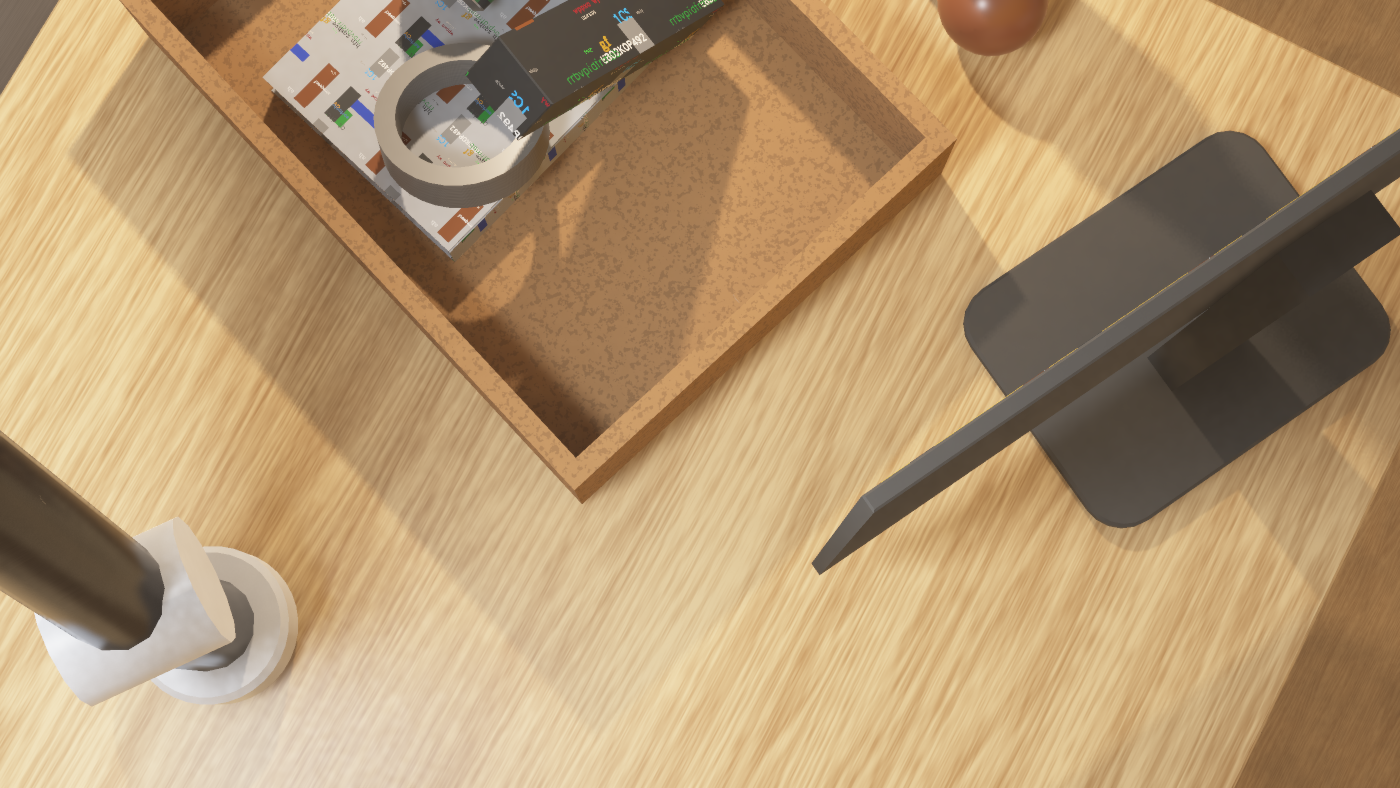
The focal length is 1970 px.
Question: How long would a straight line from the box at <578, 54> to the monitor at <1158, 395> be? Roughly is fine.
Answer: I get 40 centimetres.

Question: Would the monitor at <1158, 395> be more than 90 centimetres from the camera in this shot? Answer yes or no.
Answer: yes

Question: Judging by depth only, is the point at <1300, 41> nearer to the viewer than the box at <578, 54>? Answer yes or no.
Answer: no

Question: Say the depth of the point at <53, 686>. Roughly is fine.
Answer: The depth is 116 centimetres.

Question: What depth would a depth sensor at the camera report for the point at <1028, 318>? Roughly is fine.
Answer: It's about 119 centimetres away.

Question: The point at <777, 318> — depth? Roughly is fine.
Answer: It's roughly 118 centimetres from the lens.

